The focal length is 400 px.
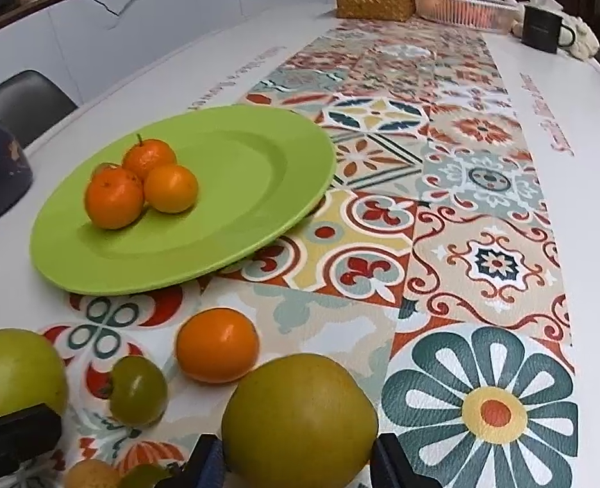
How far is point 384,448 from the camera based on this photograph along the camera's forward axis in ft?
0.313

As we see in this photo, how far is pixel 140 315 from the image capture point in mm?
196

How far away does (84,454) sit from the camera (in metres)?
0.138

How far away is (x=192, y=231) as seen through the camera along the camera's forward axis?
0.764ft

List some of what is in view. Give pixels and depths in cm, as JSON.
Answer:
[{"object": "yellow-green pear", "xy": [299, 428], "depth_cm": 9.7}]

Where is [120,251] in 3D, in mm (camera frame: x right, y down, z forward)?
(-110, 0, 228)

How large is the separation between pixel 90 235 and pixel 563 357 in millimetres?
290

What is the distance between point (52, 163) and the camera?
382 millimetres

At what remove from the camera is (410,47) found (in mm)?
565

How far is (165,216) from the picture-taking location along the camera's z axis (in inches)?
9.86

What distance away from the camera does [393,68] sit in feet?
1.540

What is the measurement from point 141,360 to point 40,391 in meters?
0.046

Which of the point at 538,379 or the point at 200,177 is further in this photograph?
the point at 200,177

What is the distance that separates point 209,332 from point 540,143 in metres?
0.335

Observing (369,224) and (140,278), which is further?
(369,224)

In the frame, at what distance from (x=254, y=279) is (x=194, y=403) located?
0.074 metres

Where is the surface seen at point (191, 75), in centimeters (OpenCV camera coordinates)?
(-15.4, -25.5, 53.1)

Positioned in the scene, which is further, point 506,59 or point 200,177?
point 506,59
